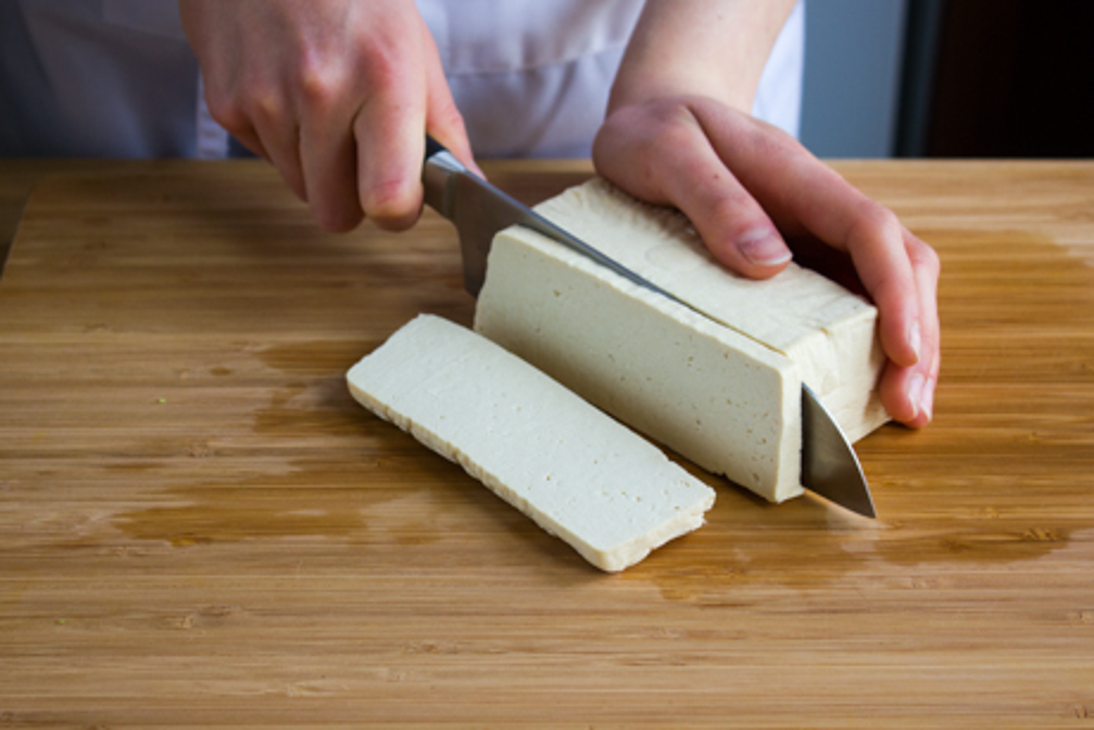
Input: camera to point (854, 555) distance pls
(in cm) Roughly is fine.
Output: Estimated at 45 cm.
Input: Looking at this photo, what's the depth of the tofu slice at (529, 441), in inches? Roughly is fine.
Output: Estimated at 18 in.
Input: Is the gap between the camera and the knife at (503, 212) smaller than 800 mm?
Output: Yes
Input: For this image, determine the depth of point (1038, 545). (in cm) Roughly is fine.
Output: Its depth is about 45 cm.
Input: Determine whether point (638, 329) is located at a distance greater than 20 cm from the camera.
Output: Yes
